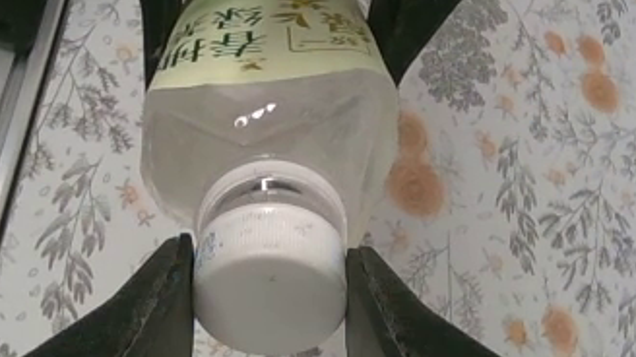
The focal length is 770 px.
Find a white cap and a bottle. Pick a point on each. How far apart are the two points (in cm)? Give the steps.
White cap: pixel (270, 270), depth ≈ 13.5 cm
Bottle: pixel (262, 68), depth ≈ 17.7 cm
Offset across the image ≈ 4.1 cm
Depth offset = 17.7 − 13.5 = 4.2 cm
Distance = √(offset across the image² + depth offset²) = √(4.1² + 4.2²) = 5.9 cm
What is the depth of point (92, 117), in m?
0.467
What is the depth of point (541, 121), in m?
0.605
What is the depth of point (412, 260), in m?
0.510
